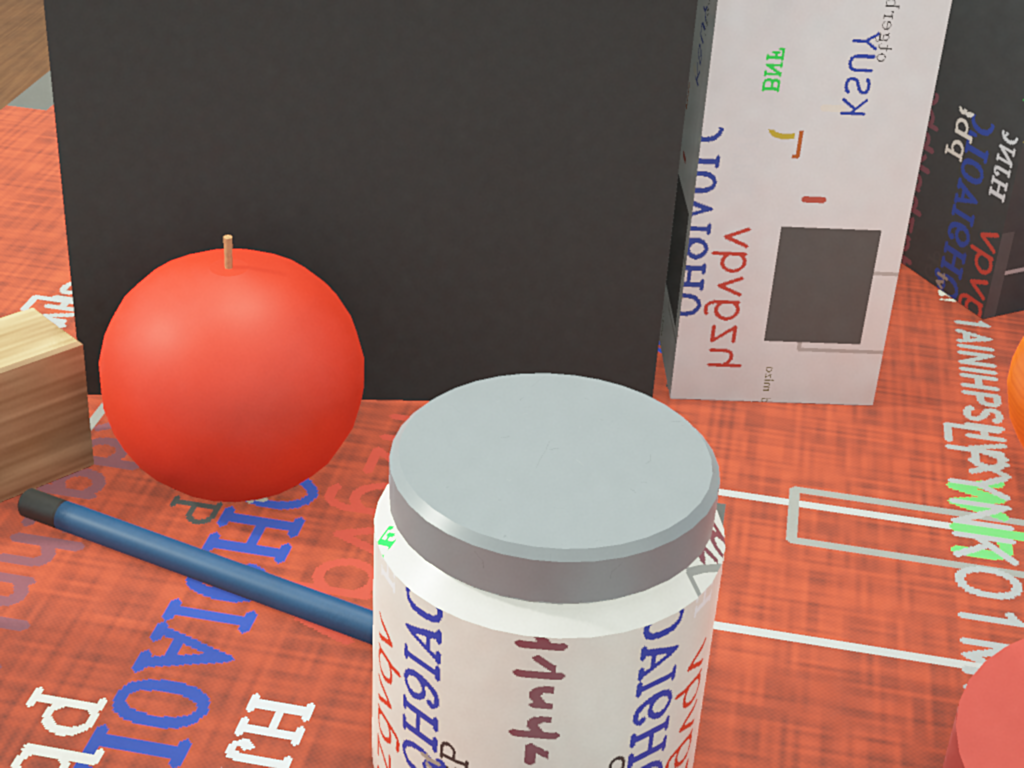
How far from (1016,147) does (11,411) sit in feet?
1.23

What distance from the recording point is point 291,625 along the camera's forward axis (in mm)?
471

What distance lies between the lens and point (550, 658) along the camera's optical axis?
0.36m

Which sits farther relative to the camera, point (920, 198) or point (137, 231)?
point (920, 198)

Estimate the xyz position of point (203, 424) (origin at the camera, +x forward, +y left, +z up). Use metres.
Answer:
(0.478, 0.090, -0.012)

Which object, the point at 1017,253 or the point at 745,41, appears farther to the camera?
the point at 1017,253

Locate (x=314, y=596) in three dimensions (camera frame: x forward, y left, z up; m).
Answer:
(0.469, 0.056, -0.061)

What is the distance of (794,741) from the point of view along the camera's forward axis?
441 mm

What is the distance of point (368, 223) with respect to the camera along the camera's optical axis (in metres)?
0.54

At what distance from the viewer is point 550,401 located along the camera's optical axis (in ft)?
1.31

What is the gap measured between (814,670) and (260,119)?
24.1cm

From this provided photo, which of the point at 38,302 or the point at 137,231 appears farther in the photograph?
the point at 38,302

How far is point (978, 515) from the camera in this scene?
0.54 metres

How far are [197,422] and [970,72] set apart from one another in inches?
13.23

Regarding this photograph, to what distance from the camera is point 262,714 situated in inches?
17.30

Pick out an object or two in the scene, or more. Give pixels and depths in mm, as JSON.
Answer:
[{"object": "pen", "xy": [199, 564], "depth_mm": 481}]

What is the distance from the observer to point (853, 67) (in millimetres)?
525

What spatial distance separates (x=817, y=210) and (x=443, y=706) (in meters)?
0.25
